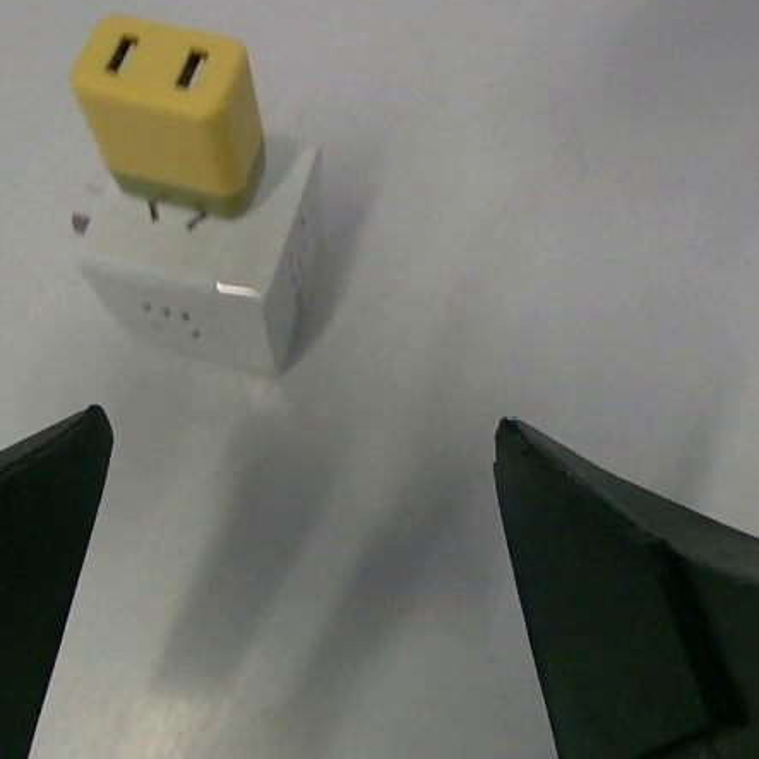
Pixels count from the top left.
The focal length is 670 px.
Would a person facing the camera need to reach to their left to get the white plug? No
If the image were cropped to keep only x < width / 2, would the white plug be cut out? No
Assuming grippers parked at each side edge of the image and the closer one picks things up, will the left gripper pick up the yellow adapter? Yes
After turning this image 90 degrees to the right, is the yellow adapter in the top or bottom half? Top
If you rotated this photo by 180 degrees, would the white plug be the lower of the two, compared with the yellow adapter? No
